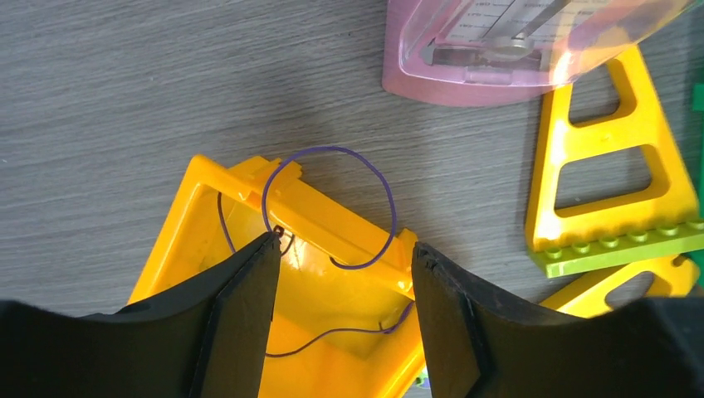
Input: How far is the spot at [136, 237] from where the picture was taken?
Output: Roughly 10.5in from the viewpoint.
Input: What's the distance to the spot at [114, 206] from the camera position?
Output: Depth: 10.2in.
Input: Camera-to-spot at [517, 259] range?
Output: About 9.6in from the camera.
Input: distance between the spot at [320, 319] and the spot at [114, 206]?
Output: Roughly 6.8in.
